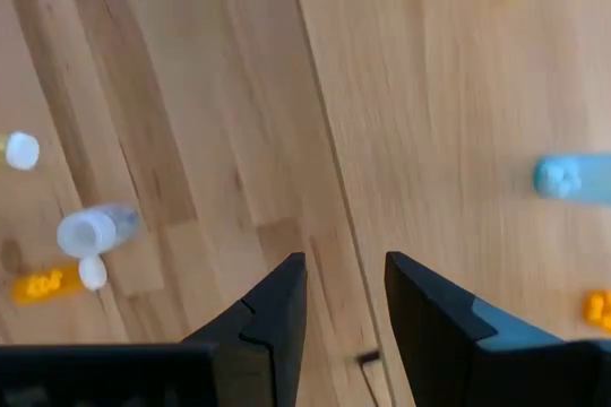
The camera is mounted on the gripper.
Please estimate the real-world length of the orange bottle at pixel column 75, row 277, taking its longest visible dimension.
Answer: Looks like 8.0 cm.
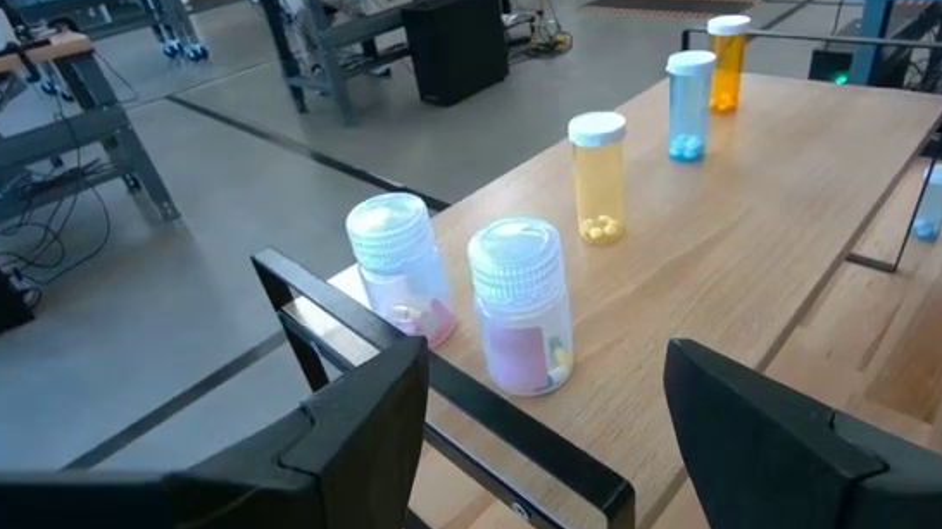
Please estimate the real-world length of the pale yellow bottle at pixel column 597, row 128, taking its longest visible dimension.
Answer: Looks like 6.5 cm.
